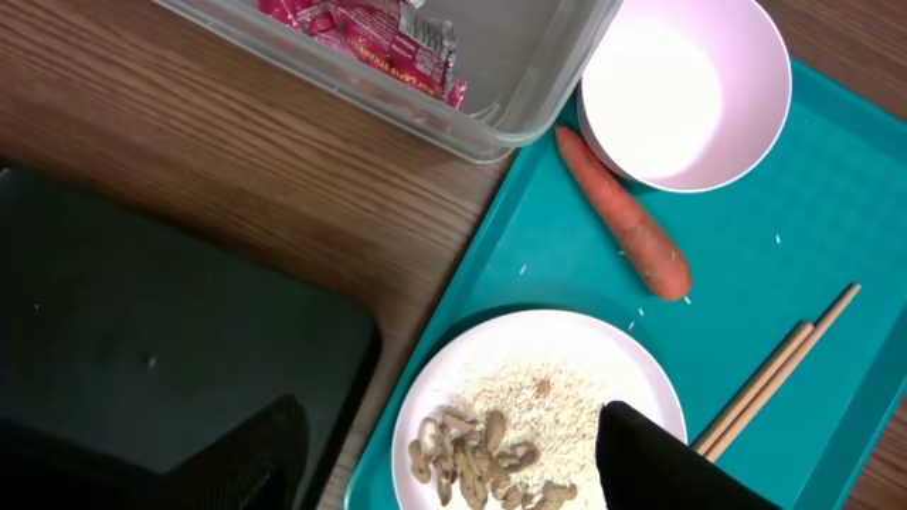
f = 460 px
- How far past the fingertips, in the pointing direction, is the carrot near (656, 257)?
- roughly 0.179 m
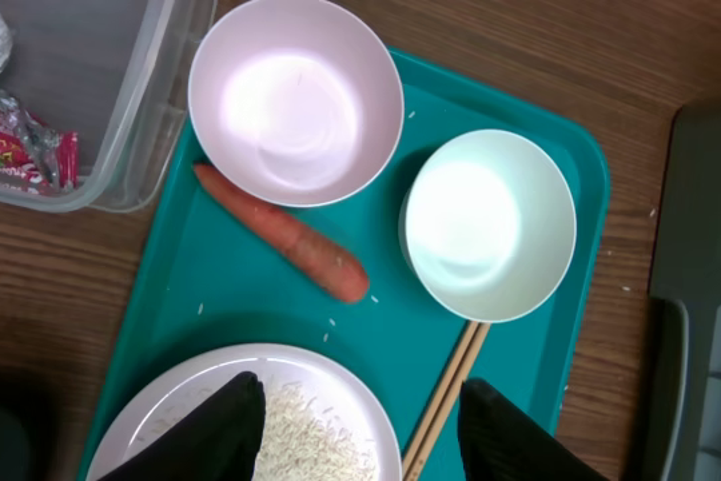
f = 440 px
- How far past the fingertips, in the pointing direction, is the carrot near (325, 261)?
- roughly 0.161 m
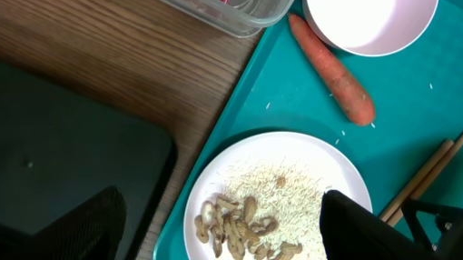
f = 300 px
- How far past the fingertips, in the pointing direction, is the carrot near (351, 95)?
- roughly 0.180 m
